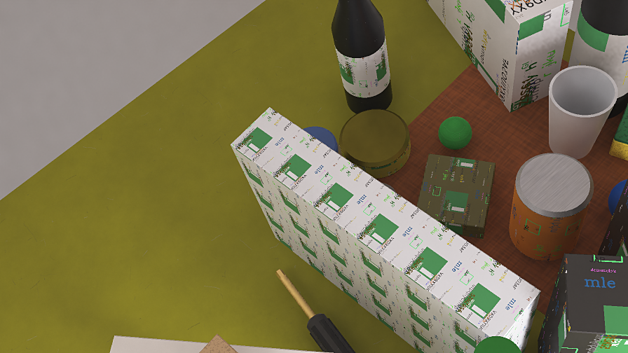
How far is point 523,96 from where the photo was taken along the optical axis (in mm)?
861

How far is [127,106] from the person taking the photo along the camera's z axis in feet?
3.255

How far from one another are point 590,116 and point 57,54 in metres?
2.068

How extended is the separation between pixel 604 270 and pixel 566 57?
44.4 centimetres

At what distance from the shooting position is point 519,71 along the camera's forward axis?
814 mm

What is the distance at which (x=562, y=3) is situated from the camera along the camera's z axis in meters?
0.750

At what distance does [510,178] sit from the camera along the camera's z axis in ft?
2.735

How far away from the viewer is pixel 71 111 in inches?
89.53

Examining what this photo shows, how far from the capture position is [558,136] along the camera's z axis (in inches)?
31.46

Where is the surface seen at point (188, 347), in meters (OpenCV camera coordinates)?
(-0.108, 0.146, 0.609)

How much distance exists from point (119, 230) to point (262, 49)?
12.65 inches

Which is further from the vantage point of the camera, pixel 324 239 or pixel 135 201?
pixel 135 201

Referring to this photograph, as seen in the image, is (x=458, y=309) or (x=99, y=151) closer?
(x=458, y=309)

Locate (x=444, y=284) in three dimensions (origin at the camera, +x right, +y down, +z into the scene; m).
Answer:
(0.104, 0.086, 0.567)

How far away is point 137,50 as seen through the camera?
93.03 inches

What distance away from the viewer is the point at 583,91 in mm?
802

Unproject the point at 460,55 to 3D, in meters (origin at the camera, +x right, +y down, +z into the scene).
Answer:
(0.194, -0.160, 0.940)

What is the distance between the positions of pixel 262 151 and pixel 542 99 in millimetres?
404

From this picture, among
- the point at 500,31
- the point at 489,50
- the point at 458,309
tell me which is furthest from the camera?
the point at 489,50

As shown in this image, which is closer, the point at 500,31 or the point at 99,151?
the point at 500,31

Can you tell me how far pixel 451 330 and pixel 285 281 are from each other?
0.797 feet

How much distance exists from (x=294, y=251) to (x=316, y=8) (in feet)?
1.274

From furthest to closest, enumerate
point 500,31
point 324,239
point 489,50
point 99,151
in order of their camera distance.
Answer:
point 99,151
point 489,50
point 500,31
point 324,239
